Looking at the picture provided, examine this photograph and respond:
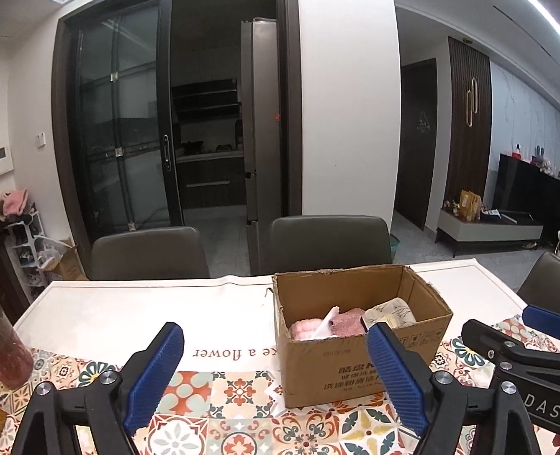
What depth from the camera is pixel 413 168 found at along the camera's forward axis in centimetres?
297.2

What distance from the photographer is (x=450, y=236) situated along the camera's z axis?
2203mm

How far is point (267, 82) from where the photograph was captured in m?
1.37

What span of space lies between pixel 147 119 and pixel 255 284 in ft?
4.14

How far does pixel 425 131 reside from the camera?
2.62m

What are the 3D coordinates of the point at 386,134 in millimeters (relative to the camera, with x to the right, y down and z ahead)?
(610, -548, 1339)

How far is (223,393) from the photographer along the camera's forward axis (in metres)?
0.33

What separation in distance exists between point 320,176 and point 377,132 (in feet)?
1.42

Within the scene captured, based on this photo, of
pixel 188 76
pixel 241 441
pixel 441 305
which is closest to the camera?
pixel 241 441

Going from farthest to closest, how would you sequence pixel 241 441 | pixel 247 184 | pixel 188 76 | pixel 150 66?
pixel 188 76 → pixel 247 184 → pixel 150 66 → pixel 241 441

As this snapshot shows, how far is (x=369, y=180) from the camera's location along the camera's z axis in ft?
4.72

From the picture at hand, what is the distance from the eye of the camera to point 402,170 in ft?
10.70

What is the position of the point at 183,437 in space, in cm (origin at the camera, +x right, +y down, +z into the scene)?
(-13.6, 29.0, 25.2)

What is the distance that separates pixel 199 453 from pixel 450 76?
10.252 ft

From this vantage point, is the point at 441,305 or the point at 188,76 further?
the point at 188,76

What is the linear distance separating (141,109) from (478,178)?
3206 millimetres

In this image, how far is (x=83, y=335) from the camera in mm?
414

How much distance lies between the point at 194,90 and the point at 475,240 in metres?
3.77

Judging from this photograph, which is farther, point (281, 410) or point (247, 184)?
point (247, 184)

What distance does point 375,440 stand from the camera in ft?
0.80

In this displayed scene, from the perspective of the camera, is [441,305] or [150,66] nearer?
[441,305]

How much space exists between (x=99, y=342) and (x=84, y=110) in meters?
1.56

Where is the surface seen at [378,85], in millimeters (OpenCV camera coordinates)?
(551, -818, 1228)
